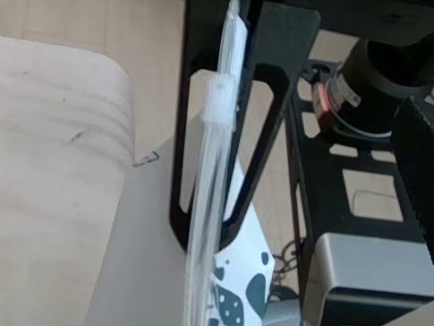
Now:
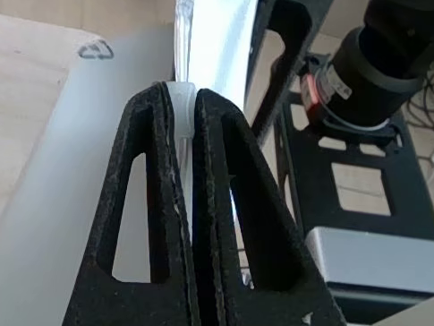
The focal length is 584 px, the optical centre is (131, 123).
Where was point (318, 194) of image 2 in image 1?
[328, 202]
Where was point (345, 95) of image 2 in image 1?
[355, 103]
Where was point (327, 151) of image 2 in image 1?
[339, 158]
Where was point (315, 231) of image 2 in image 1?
[325, 237]
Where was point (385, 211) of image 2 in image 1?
[397, 217]
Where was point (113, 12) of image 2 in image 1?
[136, 21]
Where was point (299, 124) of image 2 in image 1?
[310, 131]
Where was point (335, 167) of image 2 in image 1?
[346, 173]
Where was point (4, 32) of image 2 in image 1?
[14, 54]
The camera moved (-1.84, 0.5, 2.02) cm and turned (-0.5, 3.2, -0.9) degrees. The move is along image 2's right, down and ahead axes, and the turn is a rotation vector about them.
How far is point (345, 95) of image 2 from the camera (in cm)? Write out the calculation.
Match in image 1: (355, 103)
Lens distortion: small
With the camera's turn undone = (355, 103) rotated by (0.5, -3.2, 0.9) degrees = (319, 102)
Parallax in x = 319 − 345 = -26 px
Pixels from centre = 319 − 131 = 188 px
Depth = (focal length × move right − pixels from centre × move ahead) ÷ parallax = (584 × (-1.84) − 188 × 2.02) ÷ (-26) = (-1074.56 − 379.76) ÷ (-26) = -1454.32 ÷ (-26) = 55.9 cm
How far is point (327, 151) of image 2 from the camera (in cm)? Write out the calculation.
Match in image 1: (339, 158)
Lens distortion: small
With the camera's turn undone = (339, 158) rotated by (0.5, -3.2, 0.9) degrees = (302, 155)
Parallax in x = 302 − 327 = -25 px
Pixels from centre = 302 − 131 = 171 px
Depth = (focal length × move right − pixels from centre × move ahead) ÷ parallax = (584 × (-1.84) − 171 × 2.02) ÷ (-25) = (-1074.56 − 345.42) ÷ (-25) = -1419.98 ÷ (-25) = 56.8 cm
